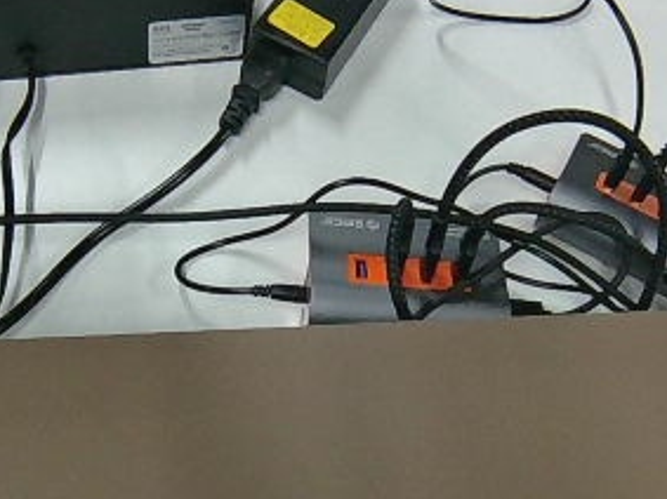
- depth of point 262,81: 57 centimeters
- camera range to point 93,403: 41 centimeters
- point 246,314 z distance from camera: 51 centimeters
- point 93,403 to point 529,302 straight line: 22 centimeters
